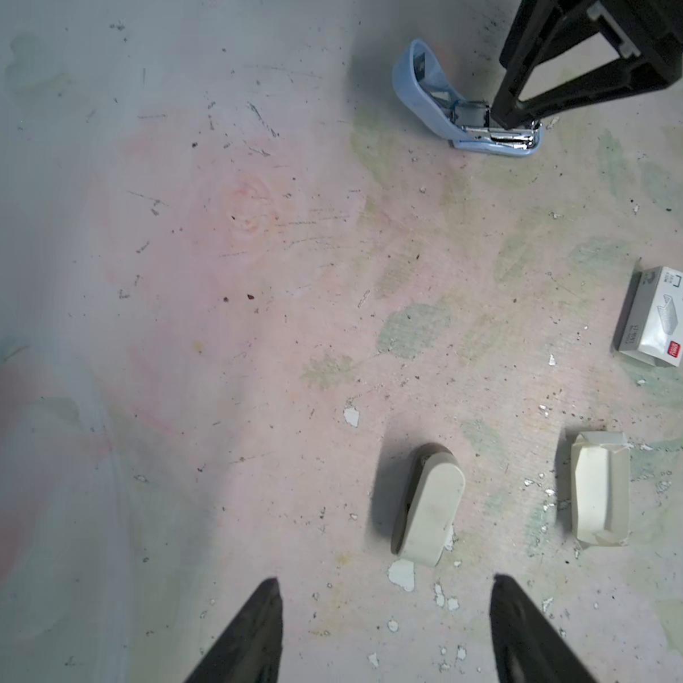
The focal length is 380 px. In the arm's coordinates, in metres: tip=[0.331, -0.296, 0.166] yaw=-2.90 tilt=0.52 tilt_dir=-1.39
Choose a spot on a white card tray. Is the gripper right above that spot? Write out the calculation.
White card tray: at (599, 488)
Spot straight below the gripper: (372, 470)
Offset right in the image ≈ 0.148 m
Offset up in the image ≈ -0.012 m
Image right, in the arm's axes = (cos(yaw), sin(yaw)) = (cos(-2.90), sin(-2.90)) = (-0.971, -0.239)
Image up, in the arm's axes = (-sin(yaw), cos(yaw)) = (0.239, -0.971)
Move = offset right × image right + offset up × image up = 0.148 × (-0.971, -0.239) + (-0.012) × (0.239, -0.971) = (-0.147, -0.024) m
New position = tip + move = (0.331, -0.296) + (-0.147, -0.024) = (0.184, -0.320) m
Distance to move = √((-0.147)² + (-0.024)²) = 0.149 m
Lined up (within 0.02 m)? 0.149 ≥ 0.02, so no
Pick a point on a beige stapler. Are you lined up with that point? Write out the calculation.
Beige stapler: at (429, 508)
Spot straight below the gripper: (372, 470)
Offset right in the image ≈ 0.032 m
Offset up in the image ≈ -0.014 m
Image right, in the arm's axes = (cos(yaw), sin(yaw)) = (cos(-2.90), sin(-2.90)) = (-0.971, -0.239)
Image up, in the arm's axes = (-sin(yaw), cos(yaw)) = (0.239, -0.971)
Move = offset right × image right + offset up × image up = 0.032 × (-0.971, -0.239) + (-0.014) × (0.239, -0.971) = (-0.034, 0.006) m
New position = tip + move = (0.331, -0.296) + (-0.034, 0.006) = (0.297, -0.290) m
Distance to move = √((-0.034)² + 0.006²) = 0.035 m
Lined up (within 0.02 m)? 0.035 ≥ 0.02, so no
